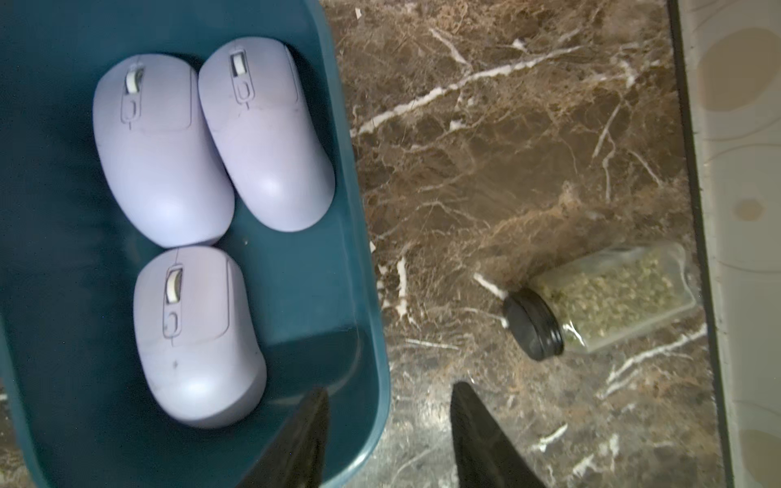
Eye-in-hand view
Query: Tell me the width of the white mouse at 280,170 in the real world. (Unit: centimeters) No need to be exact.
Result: 6
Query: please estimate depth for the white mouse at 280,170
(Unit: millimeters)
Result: 159
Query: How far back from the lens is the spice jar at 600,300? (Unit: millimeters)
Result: 167
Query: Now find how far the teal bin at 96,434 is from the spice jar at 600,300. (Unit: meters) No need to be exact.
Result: 0.28
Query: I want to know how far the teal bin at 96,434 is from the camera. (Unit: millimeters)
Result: 137
